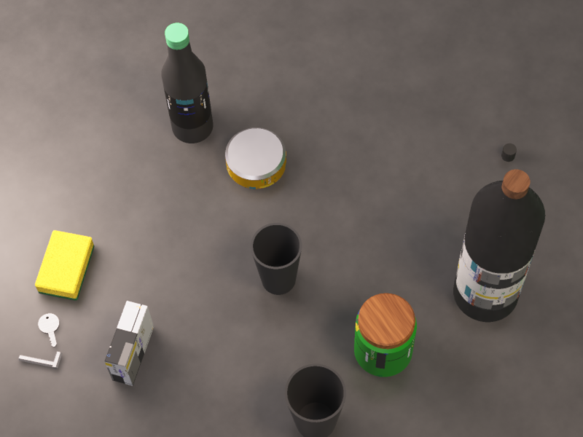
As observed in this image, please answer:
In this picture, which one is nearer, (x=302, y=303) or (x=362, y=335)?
(x=362, y=335)

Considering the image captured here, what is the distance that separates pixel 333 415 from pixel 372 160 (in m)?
0.431

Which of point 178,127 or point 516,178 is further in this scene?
point 178,127

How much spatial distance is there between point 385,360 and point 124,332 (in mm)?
333

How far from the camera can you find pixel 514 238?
4.968 ft

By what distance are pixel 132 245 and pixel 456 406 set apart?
1.617ft

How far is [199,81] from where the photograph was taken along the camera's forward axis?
5.713ft

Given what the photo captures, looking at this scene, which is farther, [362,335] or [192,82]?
[192,82]

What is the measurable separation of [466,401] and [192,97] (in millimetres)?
545

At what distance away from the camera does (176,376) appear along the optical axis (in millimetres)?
1701

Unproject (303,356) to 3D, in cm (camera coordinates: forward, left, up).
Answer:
(171.1, -1.6, -18.2)

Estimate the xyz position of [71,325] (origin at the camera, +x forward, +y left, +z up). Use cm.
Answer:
(173.7, 29.5, -14.4)

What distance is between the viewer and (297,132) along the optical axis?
186.7cm

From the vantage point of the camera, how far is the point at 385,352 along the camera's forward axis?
1613 millimetres

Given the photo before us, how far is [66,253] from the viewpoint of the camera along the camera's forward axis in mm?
1757

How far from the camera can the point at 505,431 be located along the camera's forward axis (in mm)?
1658

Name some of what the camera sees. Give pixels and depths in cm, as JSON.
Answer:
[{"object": "cap", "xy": [509, 152], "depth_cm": 182.2}, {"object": "sponge", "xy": [65, 265], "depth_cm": 174.9}]

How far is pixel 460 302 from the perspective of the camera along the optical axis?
5.641ft
